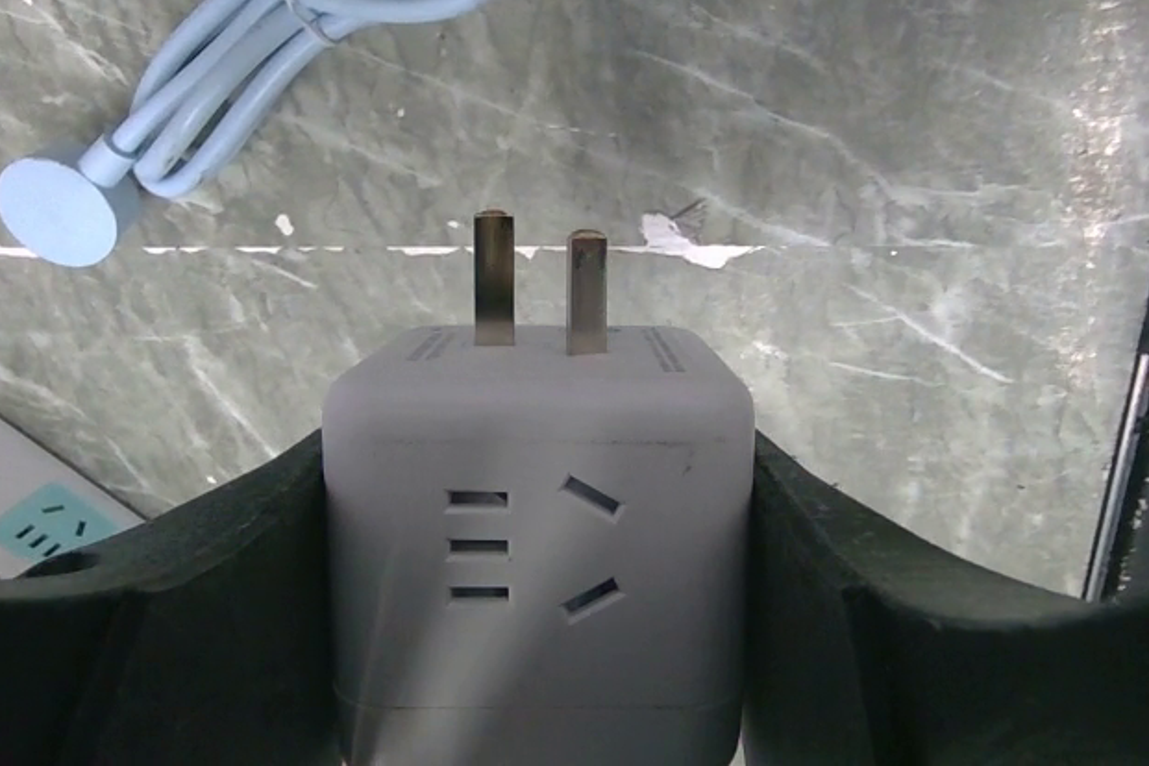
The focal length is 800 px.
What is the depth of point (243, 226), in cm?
26.9
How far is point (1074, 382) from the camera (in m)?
0.222
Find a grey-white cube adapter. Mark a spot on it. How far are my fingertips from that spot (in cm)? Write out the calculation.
Where the fingertips would meet: pixel (555, 420), depth ≈ 14.9 cm
Grey-white cube adapter: pixel (537, 526), depth ≈ 10.1 cm
Forward = object depth - fingertip depth = 10.1 - 14.9 = -4.8 cm
Right of the fingertips ≈ 0.0 cm
Down from the fingertips ≈ 0.8 cm
Distance = sqrt(forward^2 + right^2 + down^2) = sqrt((-4.8)^2 + 0.0^2 + 0.8^2) = 4.9 cm
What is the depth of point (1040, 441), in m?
0.232
